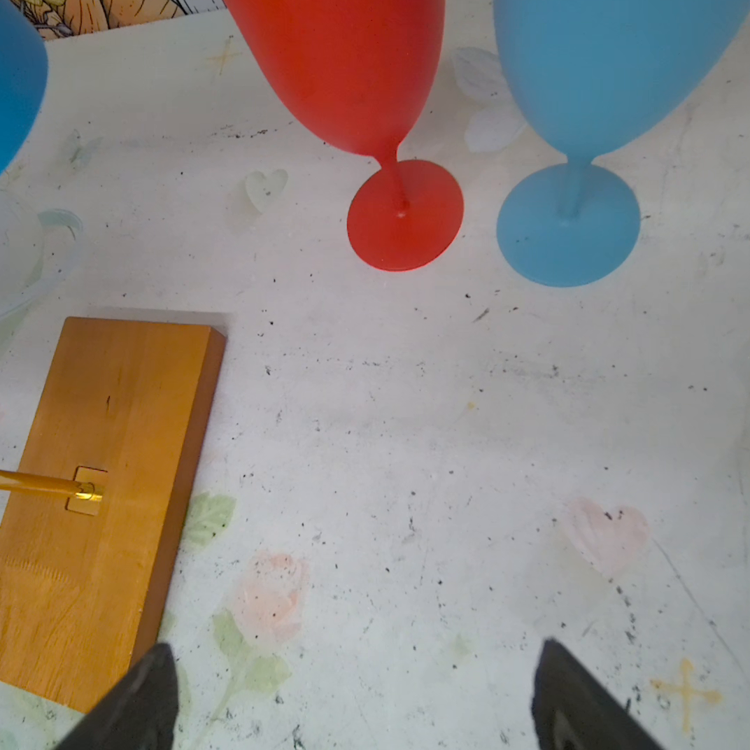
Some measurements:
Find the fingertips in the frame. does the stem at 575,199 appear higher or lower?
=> In the frame, the stem at 575,199 appears higher than the fingertips.
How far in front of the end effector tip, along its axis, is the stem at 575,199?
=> Estimated 20.8 cm.
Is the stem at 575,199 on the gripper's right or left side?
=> Right, I think.
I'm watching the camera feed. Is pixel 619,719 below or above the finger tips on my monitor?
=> In the photo, pixel 619,719 is below the finger tips.
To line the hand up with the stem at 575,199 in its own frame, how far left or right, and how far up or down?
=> The gripper should go 12.2 cm to the right and 6.4 cm up.
